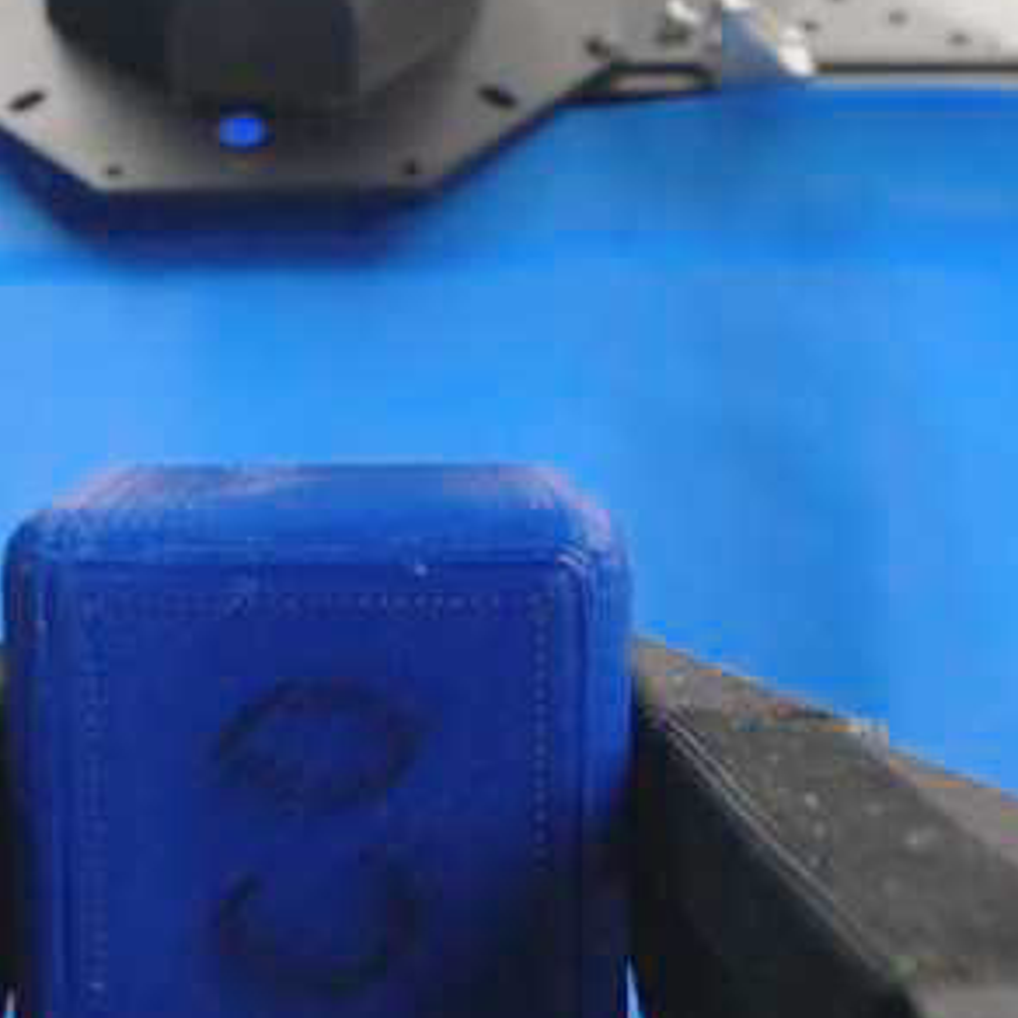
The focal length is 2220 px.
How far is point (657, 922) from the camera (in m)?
0.145
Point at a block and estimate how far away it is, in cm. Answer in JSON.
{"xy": [315, 800], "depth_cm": 12.3}
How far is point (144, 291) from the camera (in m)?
0.585
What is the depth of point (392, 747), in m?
0.123
